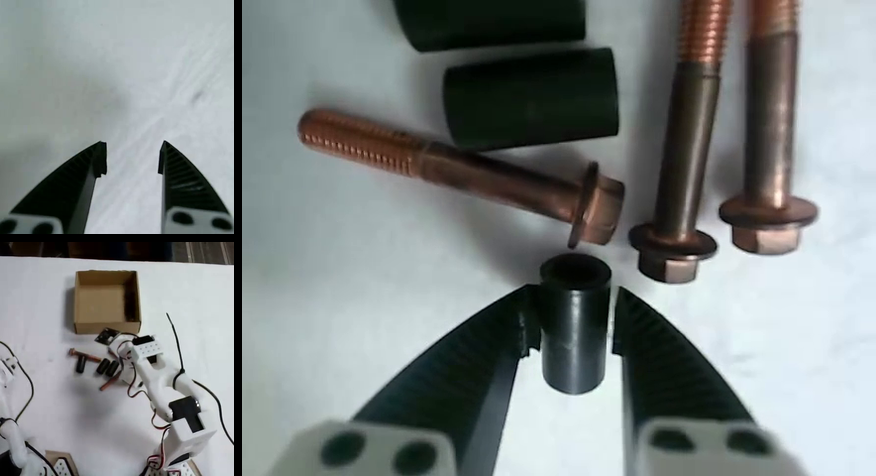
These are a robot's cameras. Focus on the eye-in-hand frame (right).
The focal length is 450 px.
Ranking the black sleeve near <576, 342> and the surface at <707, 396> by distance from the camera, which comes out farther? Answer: black sleeve near <576, 342>
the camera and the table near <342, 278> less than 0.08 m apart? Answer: nope
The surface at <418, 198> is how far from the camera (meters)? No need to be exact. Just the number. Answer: 0.11
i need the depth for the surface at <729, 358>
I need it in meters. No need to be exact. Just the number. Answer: 0.13
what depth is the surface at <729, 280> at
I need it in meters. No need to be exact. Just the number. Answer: 0.12
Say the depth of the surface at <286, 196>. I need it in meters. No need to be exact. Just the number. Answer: 0.11
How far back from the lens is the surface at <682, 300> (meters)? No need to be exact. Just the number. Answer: 0.12
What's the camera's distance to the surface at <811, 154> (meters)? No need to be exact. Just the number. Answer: 0.11
